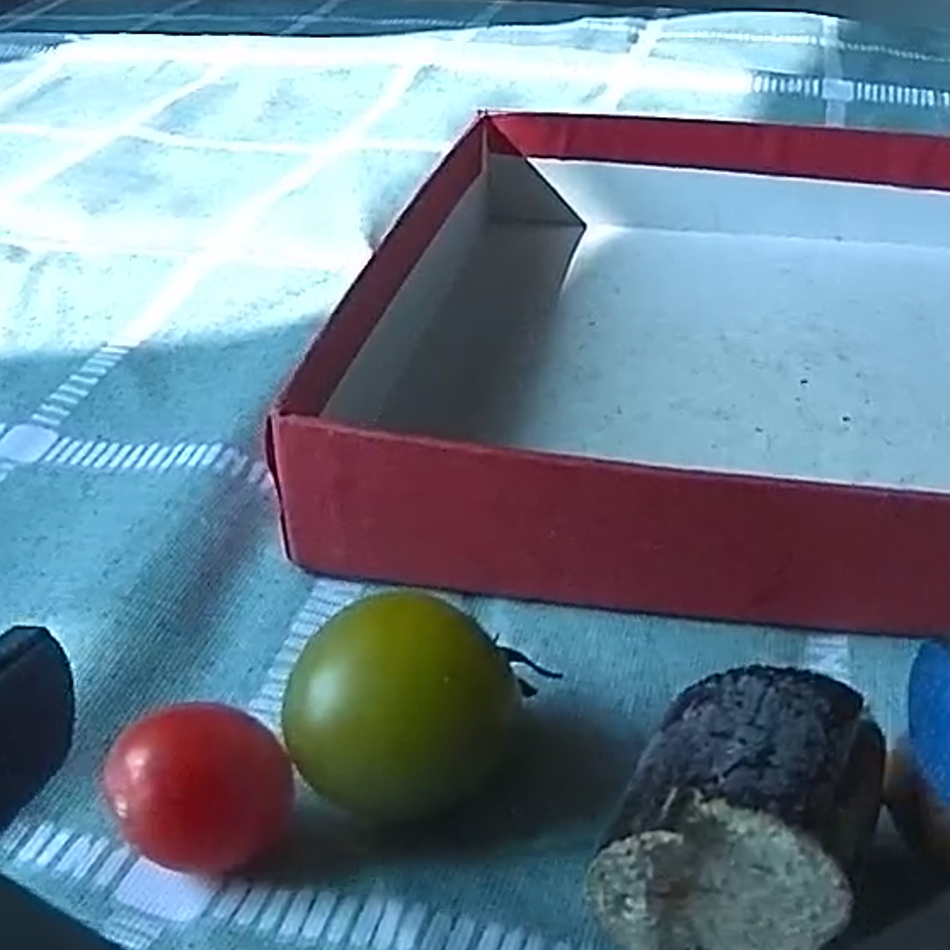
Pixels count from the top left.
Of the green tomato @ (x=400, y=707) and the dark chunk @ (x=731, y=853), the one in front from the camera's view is the dark chunk.
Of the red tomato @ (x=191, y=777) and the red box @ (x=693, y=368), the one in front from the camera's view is the red tomato.
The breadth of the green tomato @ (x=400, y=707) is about 34 millimeters.
